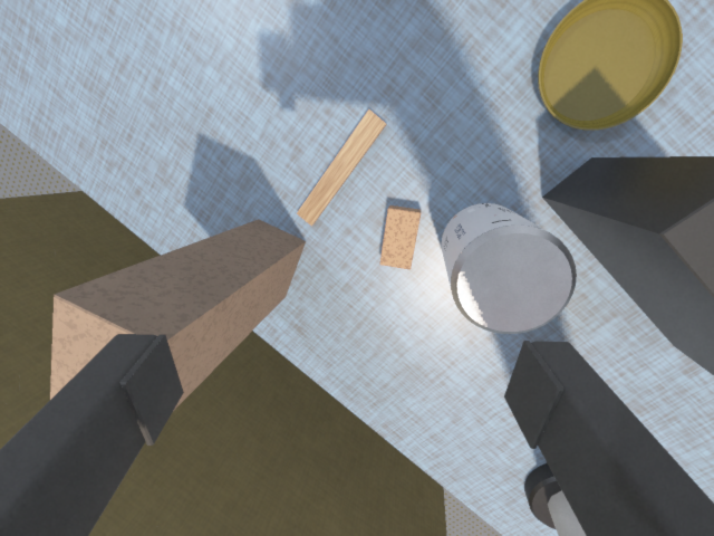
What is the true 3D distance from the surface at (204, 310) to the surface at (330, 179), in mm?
about 174 mm
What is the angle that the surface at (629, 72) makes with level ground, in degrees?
about 0 deg
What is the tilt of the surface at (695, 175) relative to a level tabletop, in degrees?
about 90 deg
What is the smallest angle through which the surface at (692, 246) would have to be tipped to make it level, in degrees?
about 0 deg
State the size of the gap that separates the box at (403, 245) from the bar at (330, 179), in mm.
about 48 mm
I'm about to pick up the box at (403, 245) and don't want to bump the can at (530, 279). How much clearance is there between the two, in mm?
about 24 mm
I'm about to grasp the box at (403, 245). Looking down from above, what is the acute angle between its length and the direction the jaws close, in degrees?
about 85 deg
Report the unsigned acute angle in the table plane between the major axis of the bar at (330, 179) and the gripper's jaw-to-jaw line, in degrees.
about 54 deg
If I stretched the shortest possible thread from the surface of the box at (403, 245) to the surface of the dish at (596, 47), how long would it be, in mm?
about 121 mm
